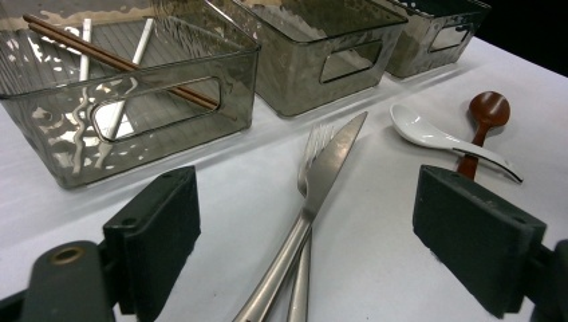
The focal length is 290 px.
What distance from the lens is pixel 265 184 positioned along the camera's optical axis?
223mm

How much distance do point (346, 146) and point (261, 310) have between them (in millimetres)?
135

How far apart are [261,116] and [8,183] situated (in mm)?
193

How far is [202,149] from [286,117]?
0.088 meters

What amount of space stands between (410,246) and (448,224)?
0.136 m

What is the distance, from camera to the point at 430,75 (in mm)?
388

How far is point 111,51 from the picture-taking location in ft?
1.038

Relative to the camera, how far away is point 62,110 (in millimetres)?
157

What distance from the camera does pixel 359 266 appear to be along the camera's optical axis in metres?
0.187

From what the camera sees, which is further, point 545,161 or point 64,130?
point 545,161

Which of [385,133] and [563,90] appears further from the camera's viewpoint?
[563,90]

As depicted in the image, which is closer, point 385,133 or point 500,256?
point 500,256

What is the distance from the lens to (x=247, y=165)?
233mm

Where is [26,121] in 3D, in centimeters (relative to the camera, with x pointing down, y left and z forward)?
(-2.1, 13.5, 15.1)

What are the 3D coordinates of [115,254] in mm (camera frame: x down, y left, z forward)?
(20, 36, 62)

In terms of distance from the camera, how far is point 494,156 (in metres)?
0.265

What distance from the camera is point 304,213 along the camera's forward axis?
0.193 metres

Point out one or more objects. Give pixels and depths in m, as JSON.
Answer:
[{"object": "steel knife", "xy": [320, 181], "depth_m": 0.212}, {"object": "fork", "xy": [312, 142], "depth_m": 0.260}, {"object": "white spoon", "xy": [429, 134], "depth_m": 0.277}, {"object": "brown wooden spoon", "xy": [485, 110], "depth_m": 0.314}]
